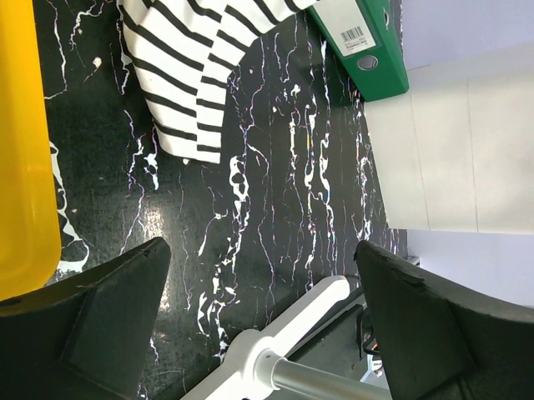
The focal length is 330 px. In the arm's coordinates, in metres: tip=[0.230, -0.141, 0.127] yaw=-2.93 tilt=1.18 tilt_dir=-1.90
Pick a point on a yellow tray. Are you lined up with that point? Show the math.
Yellow tray: at (30, 245)
Where the gripper would land if it went straight down: (128, 234)
Offset right in the picture ≈ -0.075 m
Offset up in the picture ≈ 0.000 m
Picture right, in the arm's axes = (cos(yaw), sin(yaw)) = (cos(-2.93), sin(-2.93)) = (-0.978, -0.210)
Picture up, in the arm's axes = (-sin(yaw), cos(yaw)) = (0.210, -0.978)
Move = offset right × picture right + offset up × picture up = -0.075 × (-0.978, -0.210) + 0.000 × (0.210, -0.978) = (0.073, 0.016) m
Goal = tip + move = (0.230, -0.141) + (0.073, 0.016) = (0.303, -0.125) m
Length of the move = √(0.073² + 0.016²) = 0.075 m
Lined up (within 0.02 m)? 0.075 ≥ 0.02, so no
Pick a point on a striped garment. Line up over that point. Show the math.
Striped garment: at (186, 45)
Where the gripper would land if it went straight down: (128, 234)
Offset right in the picture ≈ 0.018 m
Offset up in the picture ≈ 0.130 m
Picture right, in the arm's axes = (cos(yaw), sin(yaw)) = (cos(-2.93), sin(-2.93)) = (-0.978, -0.210)
Picture up, in the arm's axes = (-sin(yaw), cos(yaw)) = (0.210, -0.978)
Move = offset right × picture right + offset up × picture up = 0.018 × (-0.978, -0.210) + 0.130 × (0.210, -0.978) = (0.010, -0.131) m
Goal = tip + move = (0.230, -0.141) + (0.010, -0.131) = (0.240, -0.272) m
Length of the move = √(0.010² + (-0.131)²) = 0.131 m
Already lined up (within 0.02 m)? 0.131 ≥ 0.02, so no
